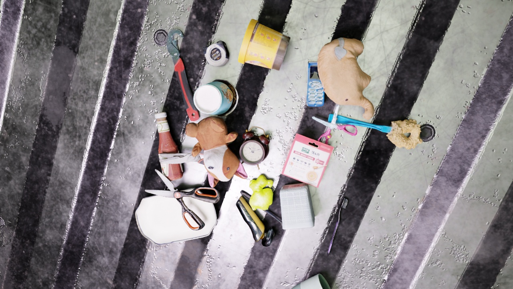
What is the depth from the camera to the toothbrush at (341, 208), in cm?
108.0
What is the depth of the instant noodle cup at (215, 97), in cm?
102.6
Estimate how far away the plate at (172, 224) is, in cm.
115.5
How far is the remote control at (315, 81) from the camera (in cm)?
101.7
